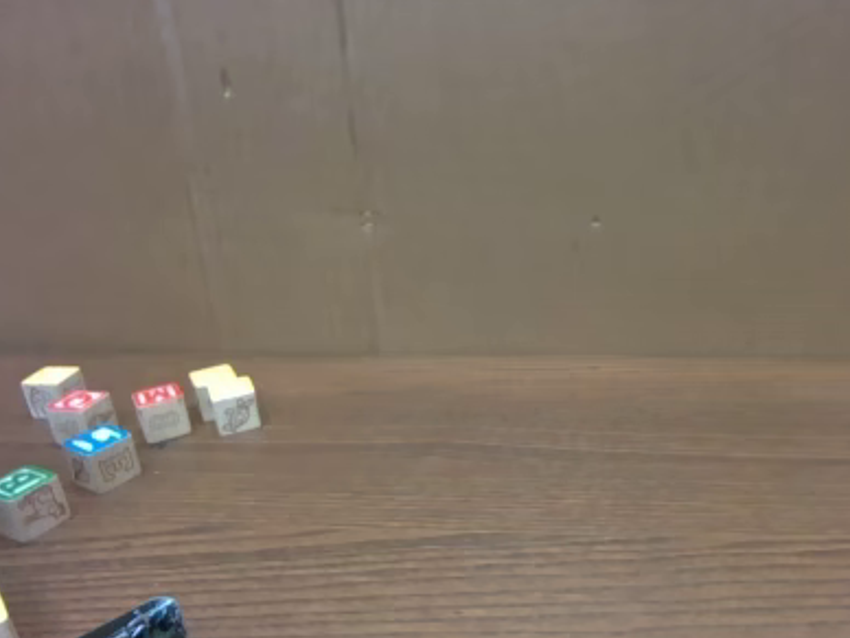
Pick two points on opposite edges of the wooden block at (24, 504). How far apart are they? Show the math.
Actual span: about 3.9 cm
Opposite edges: (9, 473), (40, 534)
Apparent span = sqrt((40 - 9)^2 + (534 - 473)^2) = 68 px
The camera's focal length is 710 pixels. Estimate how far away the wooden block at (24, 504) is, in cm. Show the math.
Depth = focal length * actual span / apparent span = 710 * 3.9 / 68 = 40.7 cm
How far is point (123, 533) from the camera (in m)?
0.41
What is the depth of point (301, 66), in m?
0.54
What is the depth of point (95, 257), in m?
0.62
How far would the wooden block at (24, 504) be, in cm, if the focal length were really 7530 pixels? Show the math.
Depth = focal length * actual span / apparent span = 7530 * 3.9 / 68 = 431.9 cm
